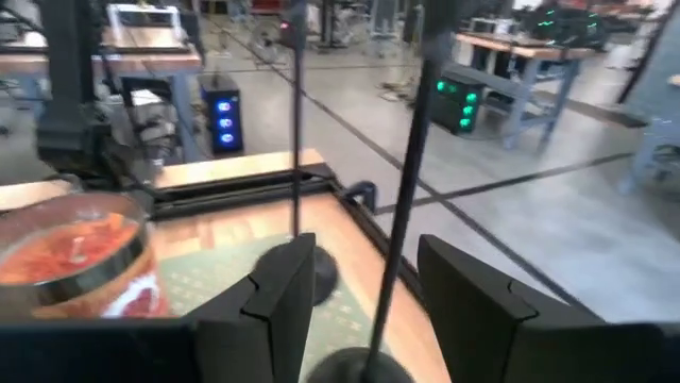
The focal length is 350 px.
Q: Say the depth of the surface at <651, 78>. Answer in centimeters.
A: About 371.7cm.
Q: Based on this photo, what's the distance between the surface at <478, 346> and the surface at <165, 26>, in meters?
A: Best guess: 2.466m.
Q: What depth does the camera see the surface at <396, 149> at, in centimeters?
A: It's about 290.1cm away.
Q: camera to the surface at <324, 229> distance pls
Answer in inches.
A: Maybe 21.7in.
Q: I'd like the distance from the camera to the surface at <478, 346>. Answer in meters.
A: 0.071m from the camera.
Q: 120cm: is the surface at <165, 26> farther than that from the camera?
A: Yes
